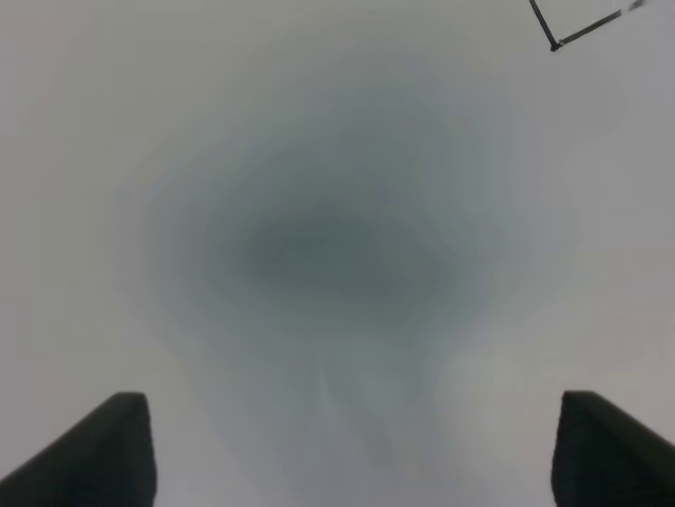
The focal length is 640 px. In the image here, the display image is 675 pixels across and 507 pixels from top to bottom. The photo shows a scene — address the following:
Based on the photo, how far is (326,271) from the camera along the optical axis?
351 millimetres

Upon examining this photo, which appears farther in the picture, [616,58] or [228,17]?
[228,17]

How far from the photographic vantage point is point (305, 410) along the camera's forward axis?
1.159 feet

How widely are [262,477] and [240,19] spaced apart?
0.825 ft

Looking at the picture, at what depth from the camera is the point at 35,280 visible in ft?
1.22

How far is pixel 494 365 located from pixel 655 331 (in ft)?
0.27

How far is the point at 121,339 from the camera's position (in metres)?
0.37

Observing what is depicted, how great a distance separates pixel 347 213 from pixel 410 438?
4.94 inches

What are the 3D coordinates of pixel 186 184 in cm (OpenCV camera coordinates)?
(-8.4, -3.7, 36.0)

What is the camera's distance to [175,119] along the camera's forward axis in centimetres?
35.9

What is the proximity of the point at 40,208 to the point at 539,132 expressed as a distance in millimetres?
279

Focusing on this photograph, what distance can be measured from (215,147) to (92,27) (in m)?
0.10

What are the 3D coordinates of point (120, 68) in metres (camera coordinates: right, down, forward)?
(-0.121, -0.102, 0.362)

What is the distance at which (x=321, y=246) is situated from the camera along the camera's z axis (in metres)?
0.35

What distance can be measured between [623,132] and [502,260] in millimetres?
88

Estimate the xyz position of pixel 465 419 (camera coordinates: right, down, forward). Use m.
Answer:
(0.069, 0.090, 0.342)

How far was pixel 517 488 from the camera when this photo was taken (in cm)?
33.9

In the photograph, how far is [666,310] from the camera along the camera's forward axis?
0.33m

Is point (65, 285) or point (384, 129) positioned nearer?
point (384, 129)

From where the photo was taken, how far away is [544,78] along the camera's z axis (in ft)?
1.09

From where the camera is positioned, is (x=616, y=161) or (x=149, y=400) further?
(x=149, y=400)
